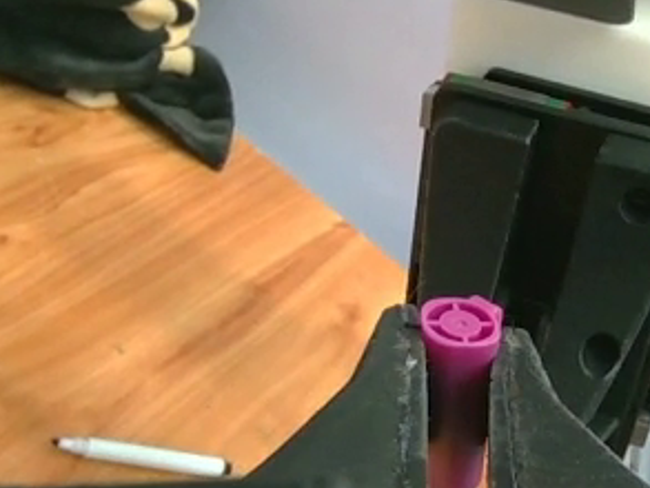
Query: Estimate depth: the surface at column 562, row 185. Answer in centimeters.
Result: 18.4 centimeters
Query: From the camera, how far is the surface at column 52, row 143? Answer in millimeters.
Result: 579 millimeters
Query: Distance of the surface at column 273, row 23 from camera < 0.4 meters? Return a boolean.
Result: false
